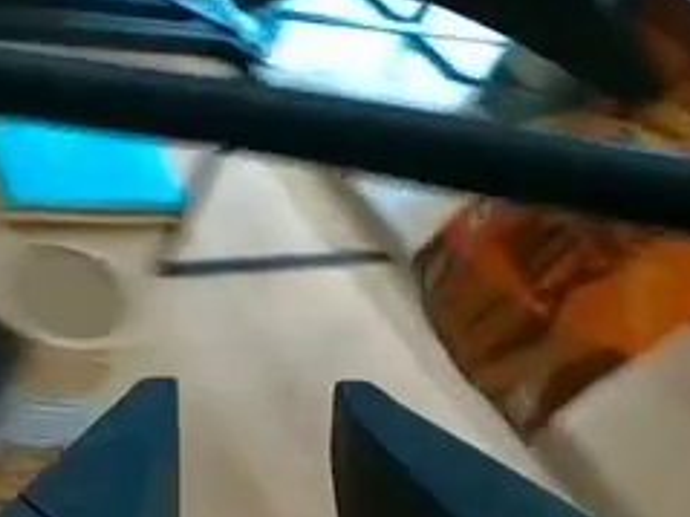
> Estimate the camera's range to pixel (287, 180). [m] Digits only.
0.717
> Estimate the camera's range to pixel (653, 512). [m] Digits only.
0.350
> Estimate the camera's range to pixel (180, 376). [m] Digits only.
0.501
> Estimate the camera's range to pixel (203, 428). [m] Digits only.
0.479
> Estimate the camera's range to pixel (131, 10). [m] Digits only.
0.803
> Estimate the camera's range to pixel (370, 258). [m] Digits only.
0.682
